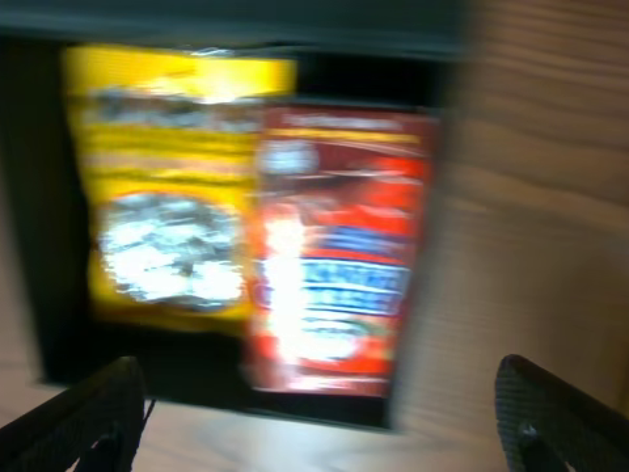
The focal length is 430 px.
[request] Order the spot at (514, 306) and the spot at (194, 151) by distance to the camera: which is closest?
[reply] That would be the spot at (194, 151).
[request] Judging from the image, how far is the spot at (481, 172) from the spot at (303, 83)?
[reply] approx 11.2 centimeters
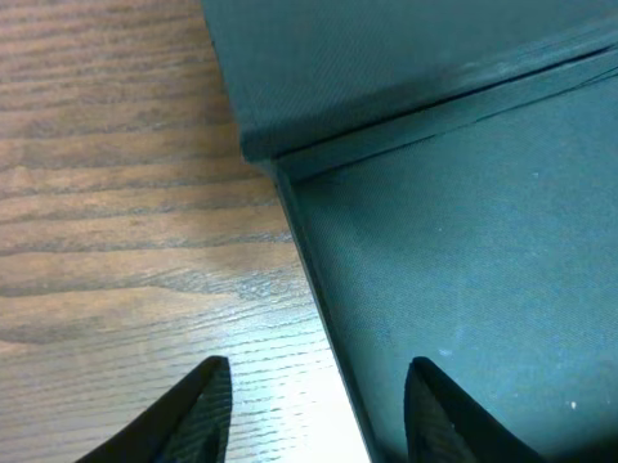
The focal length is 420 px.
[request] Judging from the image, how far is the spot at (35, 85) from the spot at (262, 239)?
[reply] approx 10.3 centimeters
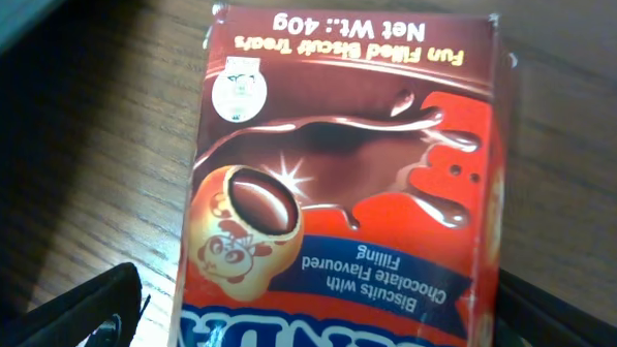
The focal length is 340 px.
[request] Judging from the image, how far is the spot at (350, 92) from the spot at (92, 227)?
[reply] approx 10.8 centimeters
